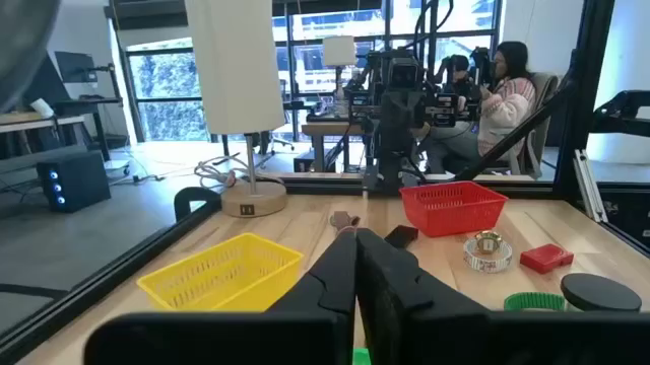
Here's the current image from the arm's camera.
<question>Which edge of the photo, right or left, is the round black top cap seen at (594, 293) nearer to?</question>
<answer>right</answer>
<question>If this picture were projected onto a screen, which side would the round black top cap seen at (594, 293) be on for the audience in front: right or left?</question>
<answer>right</answer>
